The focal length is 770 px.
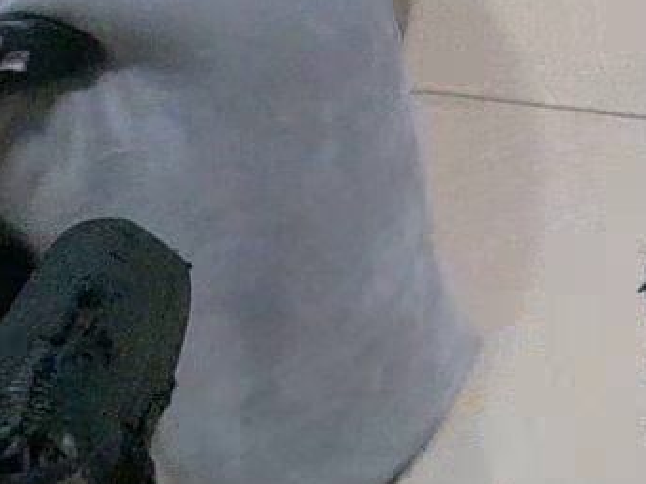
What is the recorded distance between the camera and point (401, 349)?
0.502m

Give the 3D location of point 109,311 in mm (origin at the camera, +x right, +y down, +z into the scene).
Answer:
(-21, 7, 80)

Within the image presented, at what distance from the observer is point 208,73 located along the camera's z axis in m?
0.347

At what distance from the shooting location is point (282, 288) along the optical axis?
414 mm

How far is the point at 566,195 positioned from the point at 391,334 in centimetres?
29.1

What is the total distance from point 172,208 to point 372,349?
177mm

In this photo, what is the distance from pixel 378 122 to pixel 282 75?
7.9cm

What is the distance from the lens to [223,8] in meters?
0.345

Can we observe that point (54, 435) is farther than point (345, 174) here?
No

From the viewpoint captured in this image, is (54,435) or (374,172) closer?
(54,435)

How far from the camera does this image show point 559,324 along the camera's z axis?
0.626m

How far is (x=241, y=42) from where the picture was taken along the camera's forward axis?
0.353 meters

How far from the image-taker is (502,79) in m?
0.778

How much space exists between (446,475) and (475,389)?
0.225 feet

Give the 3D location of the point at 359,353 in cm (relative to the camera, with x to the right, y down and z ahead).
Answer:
(2.2, 6.7, 47.4)

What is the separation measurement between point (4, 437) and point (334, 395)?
0.420 m

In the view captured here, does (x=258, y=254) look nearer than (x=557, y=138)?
Yes

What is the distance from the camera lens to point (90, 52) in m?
0.319

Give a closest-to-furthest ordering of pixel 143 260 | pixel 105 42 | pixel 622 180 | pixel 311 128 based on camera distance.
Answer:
pixel 143 260 < pixel 105 42 < pixel 311 128 < pixel 622 180

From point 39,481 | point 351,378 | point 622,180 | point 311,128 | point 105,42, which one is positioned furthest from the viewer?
point 622,180

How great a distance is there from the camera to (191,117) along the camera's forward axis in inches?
13.75

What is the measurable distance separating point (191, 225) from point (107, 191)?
4.4 centimetres

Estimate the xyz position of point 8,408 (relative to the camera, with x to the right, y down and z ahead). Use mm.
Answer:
(-25, 13, 64)
